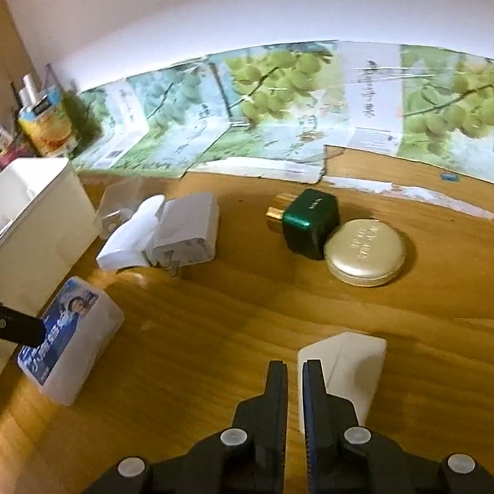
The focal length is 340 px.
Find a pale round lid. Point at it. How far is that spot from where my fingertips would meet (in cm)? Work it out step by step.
Where the fingertips would meet: pixel (297, 376), depth ≈ 12.9 cm
Pale round lid: pixel (363, 252), depth ≈ 21.0 cm
Ahead = object depth - fingertip depth = 21.0 - 12.9 = 8.1 cm
Right of the fingertips ≈ 4.3 cm
Down from the fingertips ≈ -5.7 cm
Distance = √(ahead² + right² + down²) = √(8.1² + 4.3² + (-5.7)²) = 10.8 cm
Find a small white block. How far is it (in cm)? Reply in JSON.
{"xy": [351, 357], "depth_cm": 16.7}
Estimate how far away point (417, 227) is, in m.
0.24
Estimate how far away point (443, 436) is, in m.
0.15
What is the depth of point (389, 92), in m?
0.27
